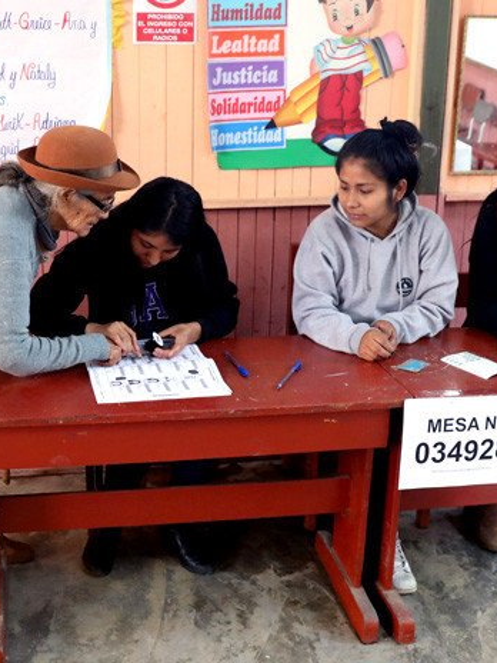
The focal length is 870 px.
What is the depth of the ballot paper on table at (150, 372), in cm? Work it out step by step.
Endpoints: (89, 378), (219, 370)
True span ≈ 34.9 cm
Span in the image = √((219 − 89)² + (378 − 370)²) = 130 px
Depth = focal length × true span ÷ span in the image = 870 × 34.9 ÷ 130 = 233.6 cm
